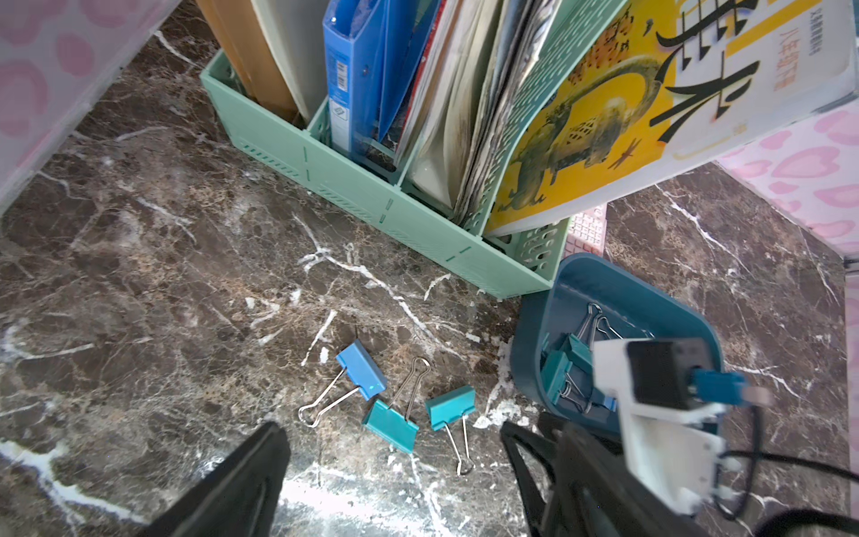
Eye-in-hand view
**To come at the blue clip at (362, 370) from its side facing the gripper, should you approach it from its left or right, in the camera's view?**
right

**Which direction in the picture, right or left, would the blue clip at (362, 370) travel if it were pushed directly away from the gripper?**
left

